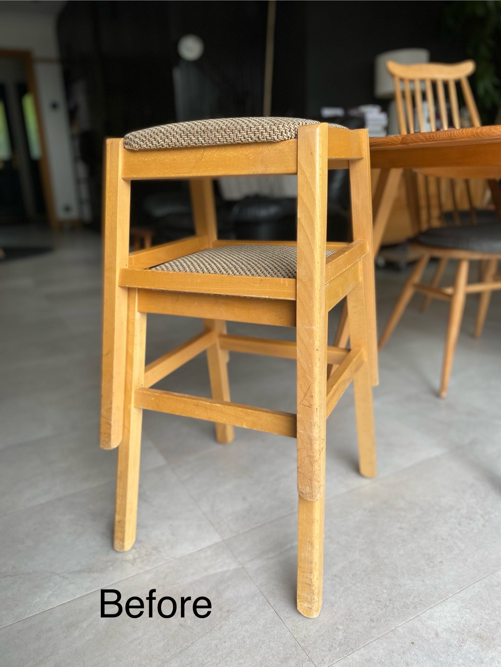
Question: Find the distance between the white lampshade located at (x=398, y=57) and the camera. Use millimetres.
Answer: about 4263 mm

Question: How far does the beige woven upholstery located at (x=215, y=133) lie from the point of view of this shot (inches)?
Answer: about 40.6 in

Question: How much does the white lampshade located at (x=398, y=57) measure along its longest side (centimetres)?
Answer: about 39.5 cm

